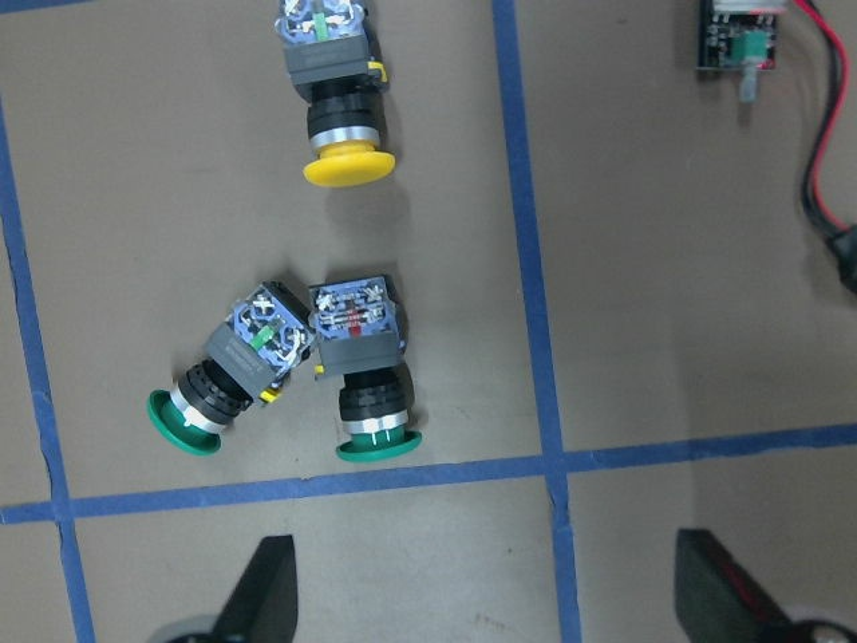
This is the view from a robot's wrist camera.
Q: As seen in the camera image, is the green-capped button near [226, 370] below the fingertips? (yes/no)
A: No.
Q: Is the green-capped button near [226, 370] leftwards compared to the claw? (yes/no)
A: yes
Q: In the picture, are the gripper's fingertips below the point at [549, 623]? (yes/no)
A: No.
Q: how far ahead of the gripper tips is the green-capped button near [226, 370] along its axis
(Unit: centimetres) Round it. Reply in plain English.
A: Approx. 11 cm.
